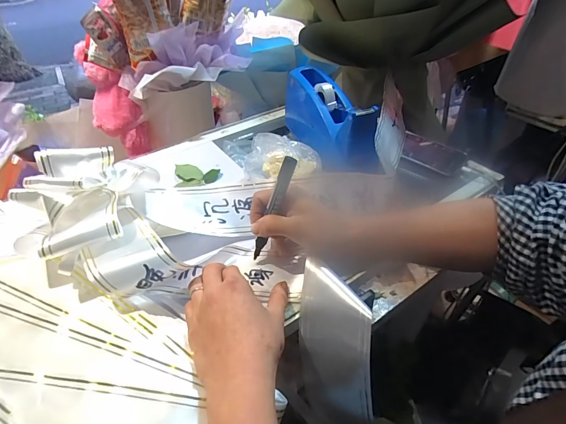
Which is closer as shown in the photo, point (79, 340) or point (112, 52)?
point (79, 340)

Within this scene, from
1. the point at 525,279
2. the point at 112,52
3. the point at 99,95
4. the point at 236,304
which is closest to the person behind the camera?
the point at 236,304

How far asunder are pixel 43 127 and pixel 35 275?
2.921 ft

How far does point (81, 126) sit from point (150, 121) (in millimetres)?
297

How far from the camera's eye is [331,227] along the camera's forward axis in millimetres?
353

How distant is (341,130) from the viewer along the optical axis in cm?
47.7

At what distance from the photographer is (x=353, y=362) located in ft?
1.052

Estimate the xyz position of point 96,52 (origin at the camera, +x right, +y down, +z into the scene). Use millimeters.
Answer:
(-430, -367, 734)

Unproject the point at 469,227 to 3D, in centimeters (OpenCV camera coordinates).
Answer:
(19.3, 1.6, 34.6)

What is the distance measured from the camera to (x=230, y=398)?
22.6 cm

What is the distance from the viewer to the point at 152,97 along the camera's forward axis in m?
0.848

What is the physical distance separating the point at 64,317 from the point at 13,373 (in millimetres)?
52

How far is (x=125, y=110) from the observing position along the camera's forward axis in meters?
0.833

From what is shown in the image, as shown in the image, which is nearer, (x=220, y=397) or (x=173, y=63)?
(x=220, y=397)

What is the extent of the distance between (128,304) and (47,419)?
0.101m

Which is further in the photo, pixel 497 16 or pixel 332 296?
pixel 497 16

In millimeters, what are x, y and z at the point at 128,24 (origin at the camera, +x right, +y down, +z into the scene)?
(-335, -408, 692)

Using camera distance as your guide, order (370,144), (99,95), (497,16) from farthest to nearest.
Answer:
(99,95) → (497,16) → (370,144)

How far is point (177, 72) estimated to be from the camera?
783 mm

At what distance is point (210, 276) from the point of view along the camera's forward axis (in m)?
0.305

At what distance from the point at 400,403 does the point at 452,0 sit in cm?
73.8

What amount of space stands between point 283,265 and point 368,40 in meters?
0.496

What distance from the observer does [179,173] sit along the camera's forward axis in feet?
1.668
